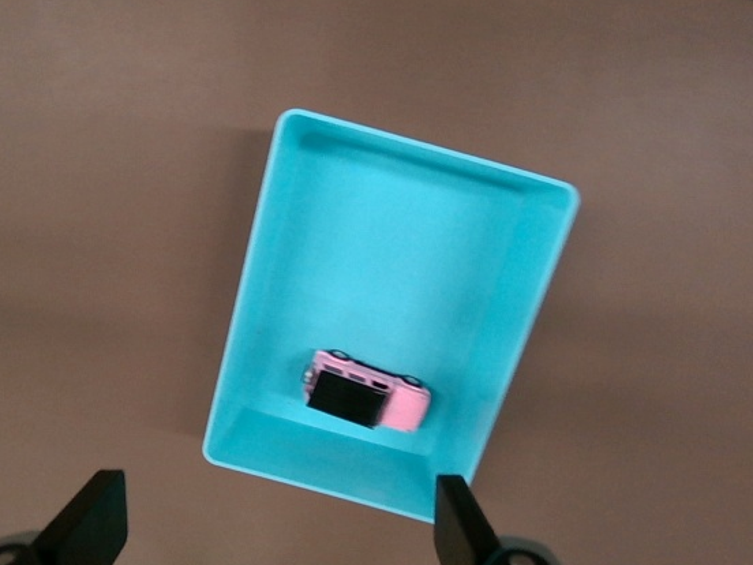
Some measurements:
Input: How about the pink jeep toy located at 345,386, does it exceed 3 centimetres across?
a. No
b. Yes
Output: b.
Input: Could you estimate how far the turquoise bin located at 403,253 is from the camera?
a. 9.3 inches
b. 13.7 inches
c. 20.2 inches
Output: c.
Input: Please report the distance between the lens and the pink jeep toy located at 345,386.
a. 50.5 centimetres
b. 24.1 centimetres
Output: a.
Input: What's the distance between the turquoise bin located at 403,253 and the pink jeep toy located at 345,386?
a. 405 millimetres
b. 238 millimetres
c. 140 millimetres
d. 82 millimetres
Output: c.
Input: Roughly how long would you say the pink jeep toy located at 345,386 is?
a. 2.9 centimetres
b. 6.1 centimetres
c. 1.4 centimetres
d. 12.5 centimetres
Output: d.
